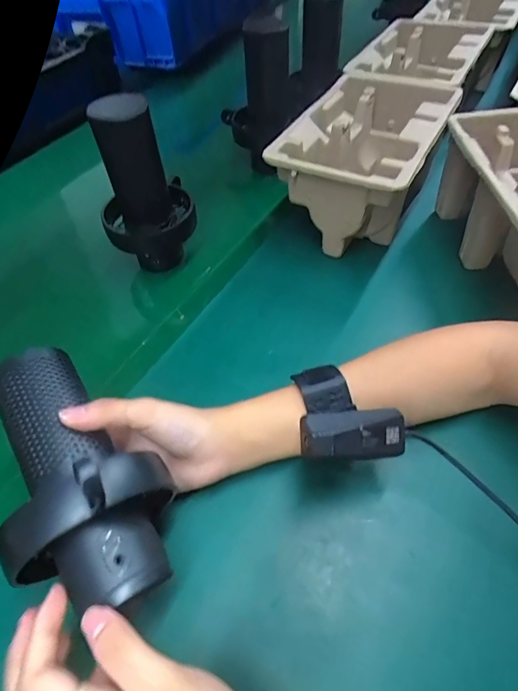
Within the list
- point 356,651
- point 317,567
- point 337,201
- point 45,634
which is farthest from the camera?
point 337,201

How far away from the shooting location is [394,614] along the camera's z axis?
0.28 metres

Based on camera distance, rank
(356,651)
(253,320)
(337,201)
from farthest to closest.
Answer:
(253,320)
(337,201)
(356,651)

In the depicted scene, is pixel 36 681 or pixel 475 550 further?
pixel 475 550

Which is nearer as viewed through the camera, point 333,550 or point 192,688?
point 192,688

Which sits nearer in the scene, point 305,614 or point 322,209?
point 305,614

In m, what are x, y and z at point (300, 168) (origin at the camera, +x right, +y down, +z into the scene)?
(0.040, -0.168, 0.404)

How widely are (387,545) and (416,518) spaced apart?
0.100ft

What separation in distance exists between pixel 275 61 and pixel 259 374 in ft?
1.22

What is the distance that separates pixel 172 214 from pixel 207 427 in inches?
10.41

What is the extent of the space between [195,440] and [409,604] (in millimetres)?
177

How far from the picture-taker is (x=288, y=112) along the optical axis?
57.9cm

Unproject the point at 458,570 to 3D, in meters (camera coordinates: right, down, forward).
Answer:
(0.136, 0.154, 0.291)

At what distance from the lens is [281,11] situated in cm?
106.8

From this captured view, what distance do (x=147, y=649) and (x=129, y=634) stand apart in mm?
11

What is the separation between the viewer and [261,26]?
1.637 ft

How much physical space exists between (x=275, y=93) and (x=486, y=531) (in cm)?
53.3

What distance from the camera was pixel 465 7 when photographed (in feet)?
2.14

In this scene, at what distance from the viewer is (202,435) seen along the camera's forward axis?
29.6 centimetres

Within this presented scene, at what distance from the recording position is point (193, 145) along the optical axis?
956mm

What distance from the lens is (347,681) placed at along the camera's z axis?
0.842 ft

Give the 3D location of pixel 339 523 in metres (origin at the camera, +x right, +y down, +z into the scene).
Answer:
(0.059, 0.130, 0.309)

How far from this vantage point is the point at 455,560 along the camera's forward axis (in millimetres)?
295
